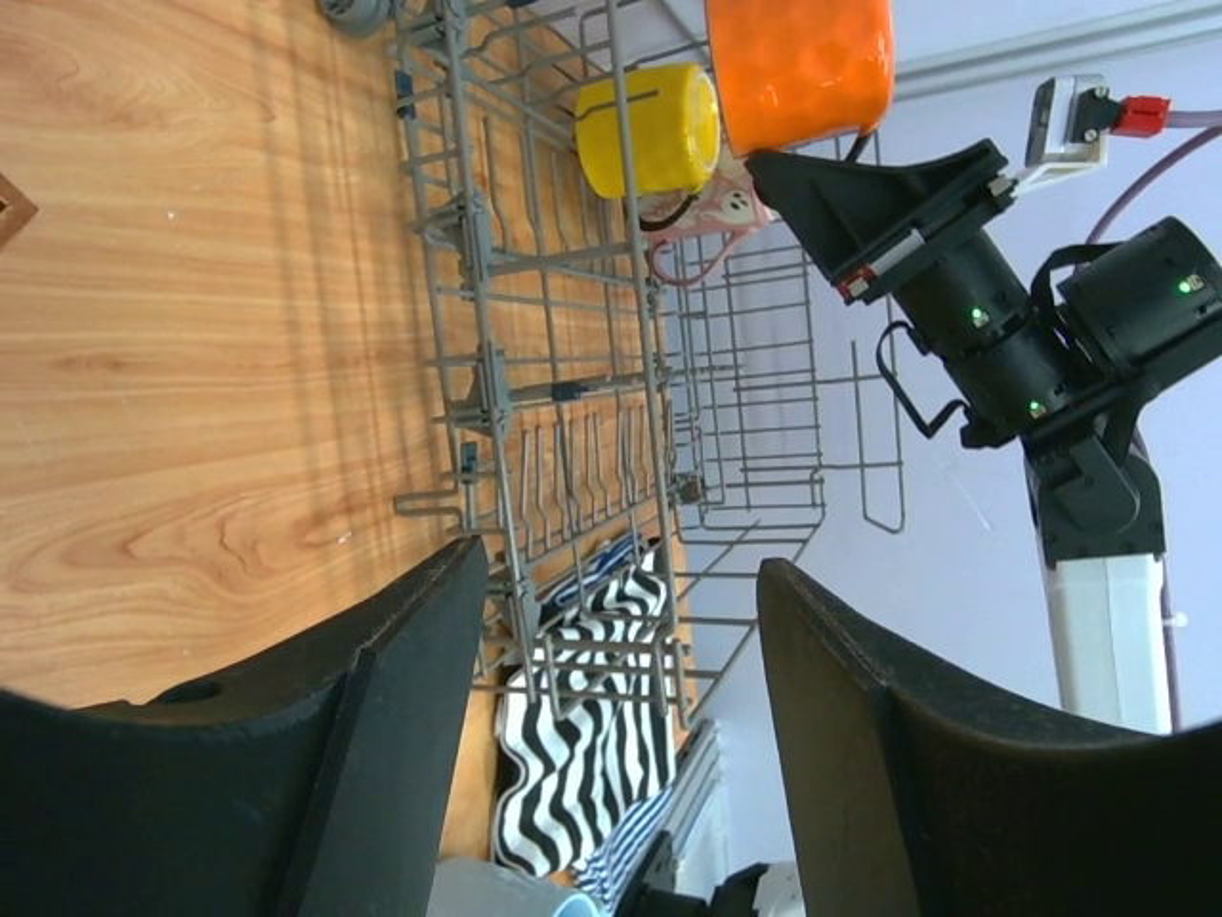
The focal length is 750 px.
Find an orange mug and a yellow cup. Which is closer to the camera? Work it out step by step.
Orange mug: pixel (804, 67), depth ~ 36.0 cm
Yellow cup: pixel (673, 100), depth ~ 51.2 cm
Depths: 36.0 < 51.2
Answer: orange mug
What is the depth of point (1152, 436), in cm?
73.4
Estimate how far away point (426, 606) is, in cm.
10.4
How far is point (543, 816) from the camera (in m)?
0.527
